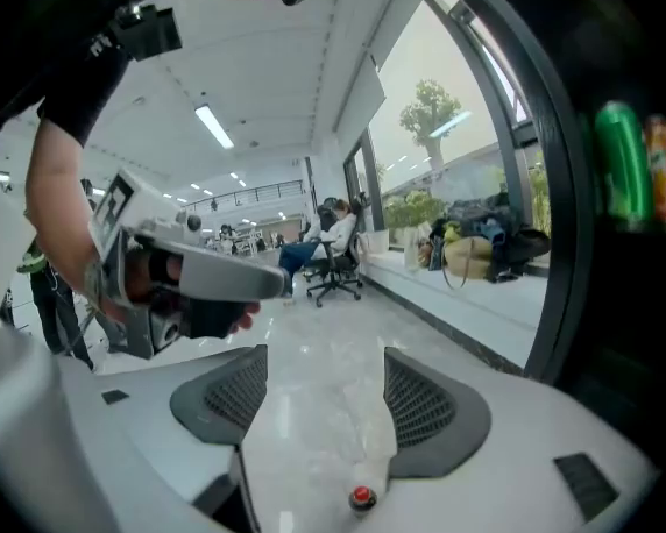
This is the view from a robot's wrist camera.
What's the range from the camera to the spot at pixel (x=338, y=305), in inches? 66.4 in
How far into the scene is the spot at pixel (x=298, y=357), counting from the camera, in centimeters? 98.3 cm
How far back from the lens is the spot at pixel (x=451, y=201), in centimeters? 110.0 cm
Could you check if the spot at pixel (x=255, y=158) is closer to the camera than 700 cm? yes
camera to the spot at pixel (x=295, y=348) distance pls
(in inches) 42.7 in
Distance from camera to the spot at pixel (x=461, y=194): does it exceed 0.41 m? yes
